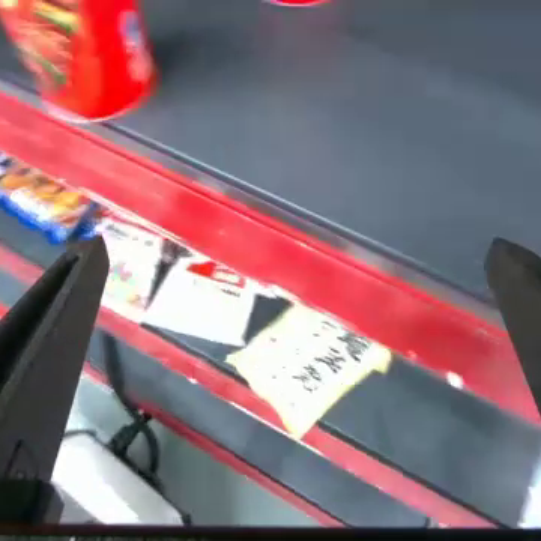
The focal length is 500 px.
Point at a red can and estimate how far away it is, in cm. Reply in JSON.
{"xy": [80, 39], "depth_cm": 22.8}
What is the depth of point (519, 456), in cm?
57.2
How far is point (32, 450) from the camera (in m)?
0.081
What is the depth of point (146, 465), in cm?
100.5
